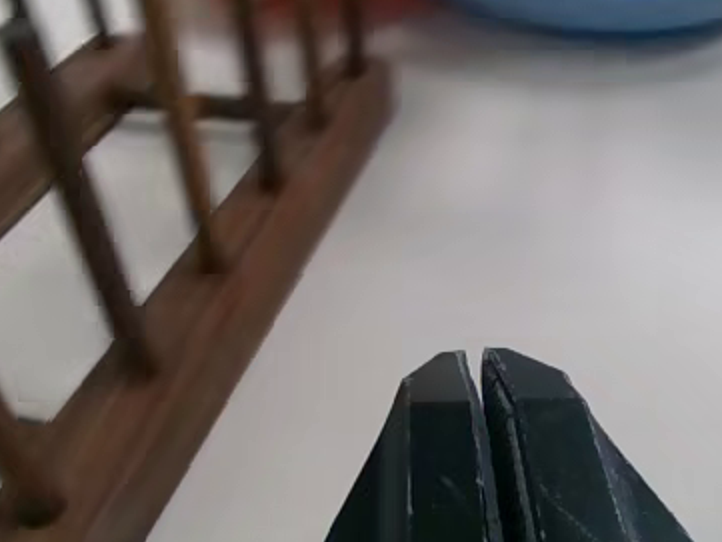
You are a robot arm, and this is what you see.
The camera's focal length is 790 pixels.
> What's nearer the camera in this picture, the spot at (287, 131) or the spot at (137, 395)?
The closer one is the spot at (137, 395).
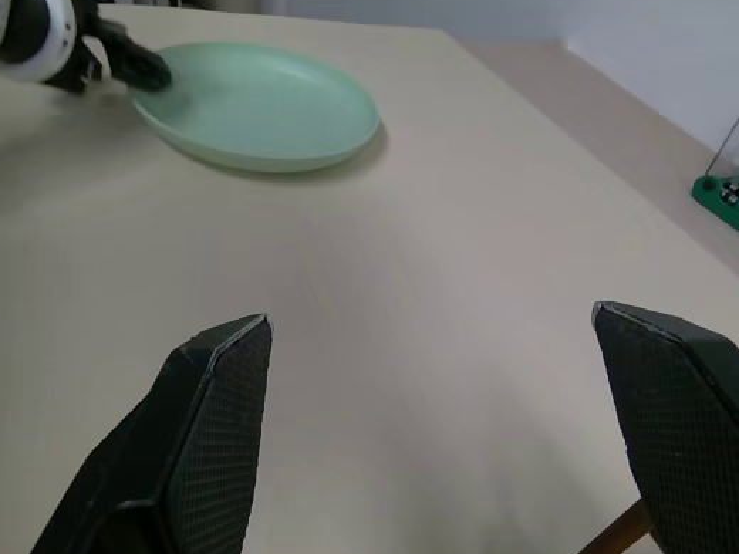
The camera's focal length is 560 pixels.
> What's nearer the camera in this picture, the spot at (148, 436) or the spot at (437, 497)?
The closer one is the spot at (148, 436).
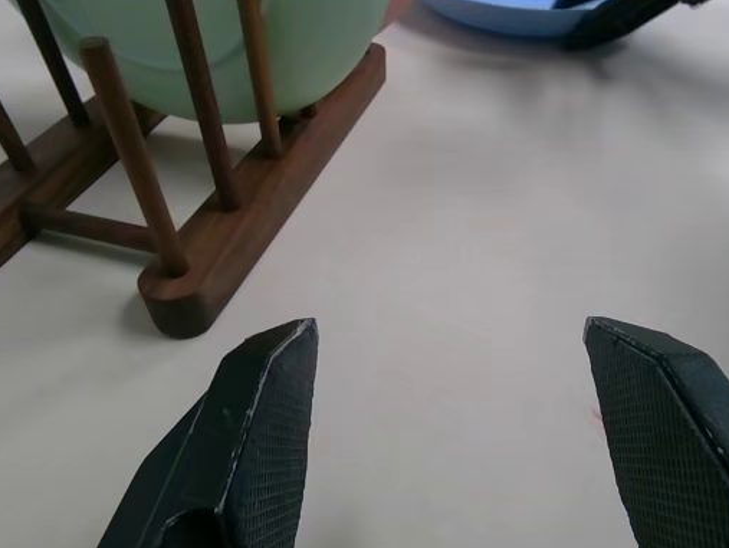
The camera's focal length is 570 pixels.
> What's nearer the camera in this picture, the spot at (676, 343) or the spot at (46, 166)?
The closer one is the spot at (676, 343).
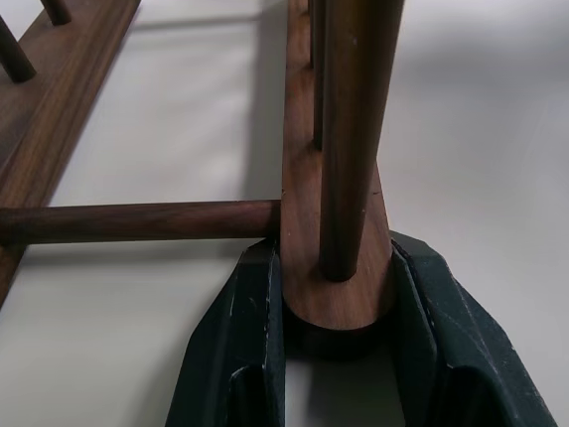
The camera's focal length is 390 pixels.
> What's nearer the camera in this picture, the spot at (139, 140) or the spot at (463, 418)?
The closer one is the spot at (463, 418).
